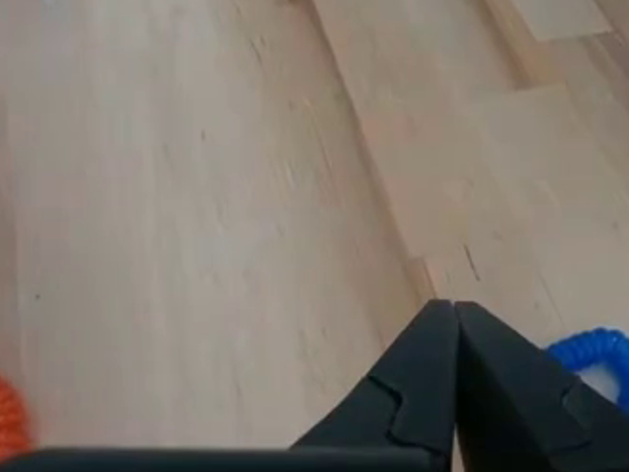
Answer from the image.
Of the two, the spot at pixel [386, 394] and the spot at pixel [62, 215], which one is farther back?
Answer: the spot at pixel [62, 215]
Tell me the distance from the viewpoint to the spot at pixel [520, 348].
Answer: 8.2cm
how far away is the wooden counter seen at [179, 198] from the camera in this shot
Answer: 22.7cm
